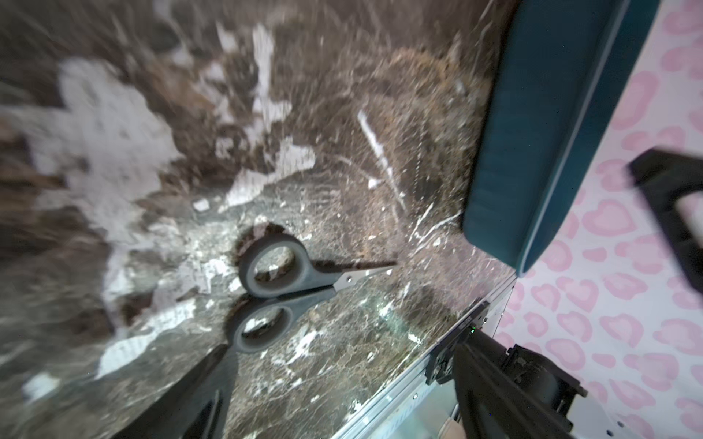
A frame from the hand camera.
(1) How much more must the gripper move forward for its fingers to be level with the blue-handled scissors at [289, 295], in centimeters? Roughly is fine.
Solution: ~4cm
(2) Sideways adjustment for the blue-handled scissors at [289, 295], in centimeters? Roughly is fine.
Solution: 3cm to the left
